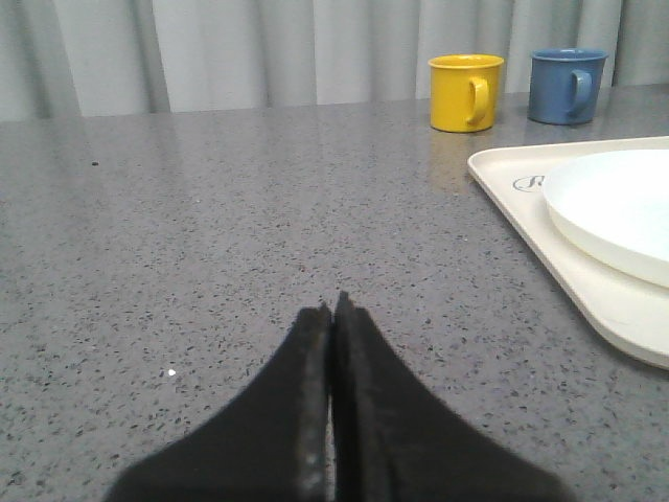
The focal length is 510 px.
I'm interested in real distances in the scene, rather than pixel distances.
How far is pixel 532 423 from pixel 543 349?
44 mm

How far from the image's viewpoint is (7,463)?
185mm

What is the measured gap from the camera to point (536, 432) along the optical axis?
0.186 metres

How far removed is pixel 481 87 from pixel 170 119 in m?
0.385

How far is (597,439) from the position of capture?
0.182 metres

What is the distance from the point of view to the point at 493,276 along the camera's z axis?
0.282m

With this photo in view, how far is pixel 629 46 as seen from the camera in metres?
0.691

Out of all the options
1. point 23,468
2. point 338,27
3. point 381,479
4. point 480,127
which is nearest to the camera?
point 381,479

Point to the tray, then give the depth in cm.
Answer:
(584, 297), 24.1 cm

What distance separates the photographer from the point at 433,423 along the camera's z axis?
7.0cm

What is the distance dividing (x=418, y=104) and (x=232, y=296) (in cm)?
48.0

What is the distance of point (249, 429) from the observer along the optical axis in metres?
0.067

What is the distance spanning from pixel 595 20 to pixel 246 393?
749 mm

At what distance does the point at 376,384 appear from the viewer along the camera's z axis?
0.263 feet

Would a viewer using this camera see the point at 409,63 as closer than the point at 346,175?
No

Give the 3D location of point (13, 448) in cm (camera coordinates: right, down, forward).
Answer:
(-12.0, 8.2, 19.2)

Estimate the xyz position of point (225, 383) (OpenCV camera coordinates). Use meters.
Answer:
(-0.046, 0.066, 0.217)

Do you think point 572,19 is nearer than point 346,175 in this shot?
No
